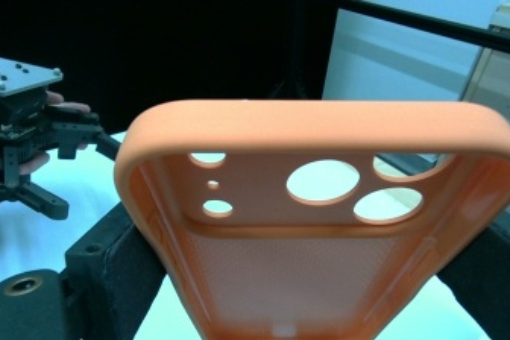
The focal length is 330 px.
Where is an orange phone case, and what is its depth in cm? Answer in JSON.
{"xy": [317, 228], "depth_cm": 8.1}
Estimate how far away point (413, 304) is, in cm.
35.3
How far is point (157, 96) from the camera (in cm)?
122.0
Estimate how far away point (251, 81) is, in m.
1.465
